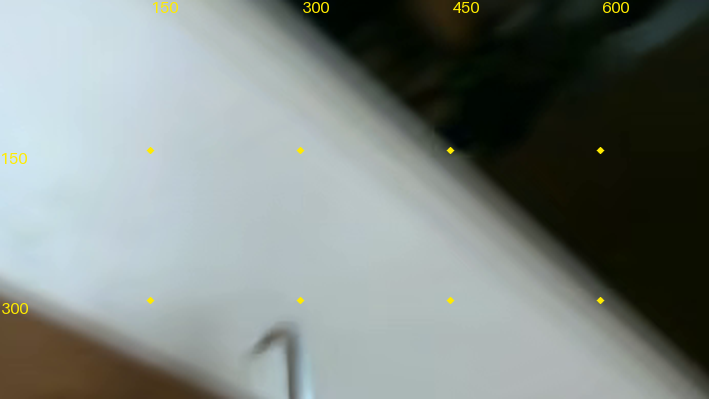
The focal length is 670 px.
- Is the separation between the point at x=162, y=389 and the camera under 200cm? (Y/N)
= Y
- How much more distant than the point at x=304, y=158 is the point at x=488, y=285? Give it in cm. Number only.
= 12.8
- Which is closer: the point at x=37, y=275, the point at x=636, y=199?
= point at x=37, y=275
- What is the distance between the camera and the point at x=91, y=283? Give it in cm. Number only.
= 63.1
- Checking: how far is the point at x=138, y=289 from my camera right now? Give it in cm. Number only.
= 64.3
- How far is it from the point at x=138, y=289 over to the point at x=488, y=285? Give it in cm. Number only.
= 35.2
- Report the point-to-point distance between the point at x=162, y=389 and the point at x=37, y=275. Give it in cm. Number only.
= 18.6
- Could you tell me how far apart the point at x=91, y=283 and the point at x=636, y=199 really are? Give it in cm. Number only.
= 62.0
